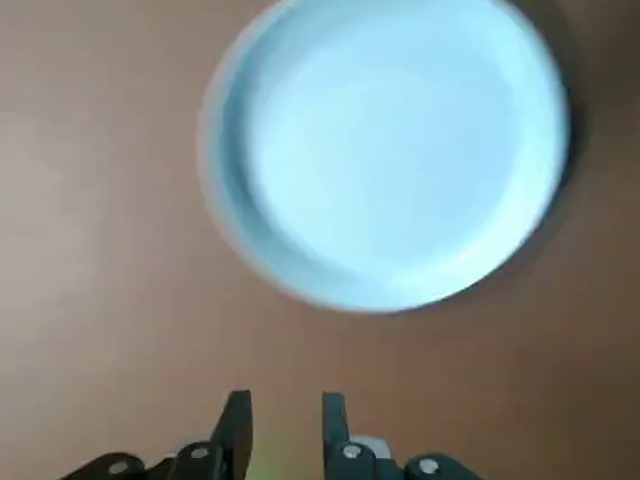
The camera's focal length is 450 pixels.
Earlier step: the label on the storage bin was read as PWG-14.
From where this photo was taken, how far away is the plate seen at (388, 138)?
Roughly 243mm.
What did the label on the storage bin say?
PWG-14
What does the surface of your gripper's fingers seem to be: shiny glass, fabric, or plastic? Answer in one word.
Plastic
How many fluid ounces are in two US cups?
16 fluid ounces
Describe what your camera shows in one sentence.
A round, pale blue dish sits on a plain brown surface, with the two dark fingers of a gripper at the bottom of the view.
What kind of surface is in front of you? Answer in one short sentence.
It is a plain, smooth brown surface.
